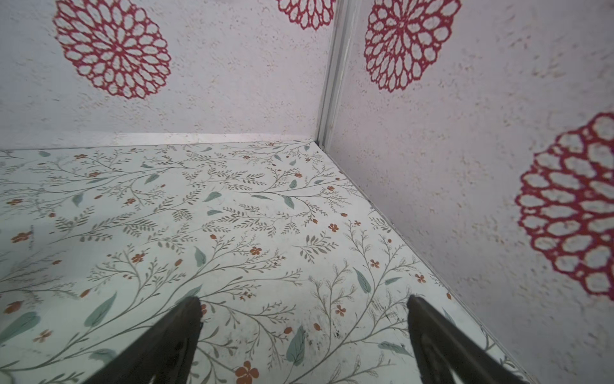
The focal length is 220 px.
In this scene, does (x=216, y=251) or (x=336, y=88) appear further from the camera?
(x=336, y=88)

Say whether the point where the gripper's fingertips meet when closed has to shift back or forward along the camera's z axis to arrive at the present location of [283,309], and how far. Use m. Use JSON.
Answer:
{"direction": "forward", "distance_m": 0.142}

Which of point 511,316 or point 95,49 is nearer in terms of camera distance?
point 511,316

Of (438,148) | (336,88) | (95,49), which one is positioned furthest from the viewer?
(336,88)

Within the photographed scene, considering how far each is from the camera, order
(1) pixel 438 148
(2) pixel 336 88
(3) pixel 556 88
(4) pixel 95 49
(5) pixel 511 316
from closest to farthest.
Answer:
1. (3) pixel 556 88
2. (5) pixel 511 316
3. (1) pixel 438 148
4. (4) pixel 95 49
5. (2) pixel 336 88

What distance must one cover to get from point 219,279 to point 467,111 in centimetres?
39.0

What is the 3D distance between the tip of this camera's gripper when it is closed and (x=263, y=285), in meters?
0.177

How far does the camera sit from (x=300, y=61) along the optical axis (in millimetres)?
539

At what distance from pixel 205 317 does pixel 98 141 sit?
479mm

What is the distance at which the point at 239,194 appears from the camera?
0.378 meters

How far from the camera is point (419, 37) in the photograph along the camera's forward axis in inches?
14.05

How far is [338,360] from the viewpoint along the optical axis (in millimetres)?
205

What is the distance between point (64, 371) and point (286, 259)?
211mm

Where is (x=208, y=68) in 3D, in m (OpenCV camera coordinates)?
(-0.214, -0.247, 0.476)

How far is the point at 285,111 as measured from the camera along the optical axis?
1.954 feet

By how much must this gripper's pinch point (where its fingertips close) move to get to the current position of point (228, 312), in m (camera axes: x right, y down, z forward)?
(-0.080, 0.073, 0.131)

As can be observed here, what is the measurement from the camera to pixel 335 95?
582 mm

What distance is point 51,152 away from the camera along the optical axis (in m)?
0.397

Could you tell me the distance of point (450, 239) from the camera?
1.112ft

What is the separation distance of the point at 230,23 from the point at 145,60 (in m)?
0.185

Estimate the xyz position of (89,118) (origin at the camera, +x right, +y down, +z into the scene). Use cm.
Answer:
(-44.9, -13.3, 44.6)

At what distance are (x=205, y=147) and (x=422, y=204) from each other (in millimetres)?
466

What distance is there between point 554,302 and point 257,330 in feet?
1.067

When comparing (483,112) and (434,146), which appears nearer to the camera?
(483,112)

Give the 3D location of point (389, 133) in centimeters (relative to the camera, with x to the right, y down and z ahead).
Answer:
(17.1, -10.0, 43.2)

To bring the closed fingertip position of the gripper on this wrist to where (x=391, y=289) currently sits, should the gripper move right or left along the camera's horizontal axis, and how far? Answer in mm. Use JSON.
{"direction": "right", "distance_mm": 112}

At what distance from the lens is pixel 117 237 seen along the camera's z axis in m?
0.277
